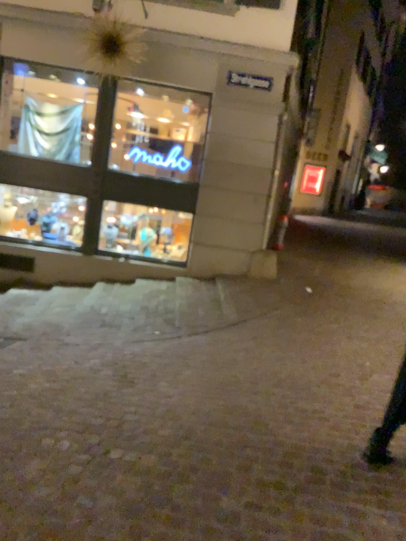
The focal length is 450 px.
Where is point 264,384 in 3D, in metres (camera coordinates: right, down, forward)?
(0.49, 0.94, 3.57)

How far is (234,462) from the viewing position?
2430 mm

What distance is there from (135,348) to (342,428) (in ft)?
7.24

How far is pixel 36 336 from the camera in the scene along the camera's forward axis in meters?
4.80

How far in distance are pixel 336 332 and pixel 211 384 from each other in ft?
6.63

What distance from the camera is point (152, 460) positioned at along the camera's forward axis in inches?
95.4

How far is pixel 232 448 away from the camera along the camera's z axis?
2586mm

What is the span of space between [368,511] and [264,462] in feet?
1.84

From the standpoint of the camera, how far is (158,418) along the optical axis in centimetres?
292

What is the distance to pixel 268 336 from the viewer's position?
4.88 metres

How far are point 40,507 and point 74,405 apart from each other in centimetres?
106

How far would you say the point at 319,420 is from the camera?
9.75ft

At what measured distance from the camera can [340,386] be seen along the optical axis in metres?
3.55

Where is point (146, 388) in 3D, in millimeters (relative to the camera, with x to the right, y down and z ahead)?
(-424, 935, 3420)

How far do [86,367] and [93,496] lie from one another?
182 centimetres

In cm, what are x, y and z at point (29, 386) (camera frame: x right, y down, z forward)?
(-128, 91, 338)

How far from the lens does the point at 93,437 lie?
2.64 meters
